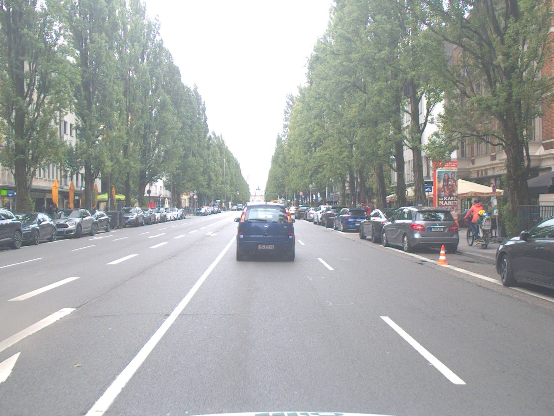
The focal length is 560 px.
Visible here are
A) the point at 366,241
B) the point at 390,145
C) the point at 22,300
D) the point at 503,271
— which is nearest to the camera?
the point at 22,300

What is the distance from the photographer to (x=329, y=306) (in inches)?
345

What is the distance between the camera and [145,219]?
5108 cm

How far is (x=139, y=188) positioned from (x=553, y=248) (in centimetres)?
6919

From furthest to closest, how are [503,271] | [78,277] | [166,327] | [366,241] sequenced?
[366,241] > [78,277] > [503,271] > [166,327]

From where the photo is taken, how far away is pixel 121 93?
6078 cm

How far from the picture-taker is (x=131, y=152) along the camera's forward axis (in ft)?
200

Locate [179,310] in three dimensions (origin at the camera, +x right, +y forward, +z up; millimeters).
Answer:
(-1428, 8222, -1441)

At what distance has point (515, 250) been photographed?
35.3ft

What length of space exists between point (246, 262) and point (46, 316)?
8.10m

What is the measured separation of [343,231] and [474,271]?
836 inches

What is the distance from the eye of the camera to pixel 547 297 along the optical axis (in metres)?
9.83

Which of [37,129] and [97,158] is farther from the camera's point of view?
[97,158]

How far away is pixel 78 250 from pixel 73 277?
31.9ft

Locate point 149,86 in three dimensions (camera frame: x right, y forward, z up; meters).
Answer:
(-15.52, 67.76, 14.12)

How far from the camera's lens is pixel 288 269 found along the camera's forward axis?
45.0ft

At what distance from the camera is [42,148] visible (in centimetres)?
3702

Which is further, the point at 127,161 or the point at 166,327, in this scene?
the point at 127,161

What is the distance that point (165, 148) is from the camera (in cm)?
7617

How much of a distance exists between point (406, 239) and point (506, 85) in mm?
7769

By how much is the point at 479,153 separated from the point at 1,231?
3661 cm

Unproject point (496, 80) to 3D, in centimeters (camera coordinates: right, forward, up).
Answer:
(933, 2389, 515)

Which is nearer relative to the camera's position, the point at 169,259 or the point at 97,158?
the point at 169,259
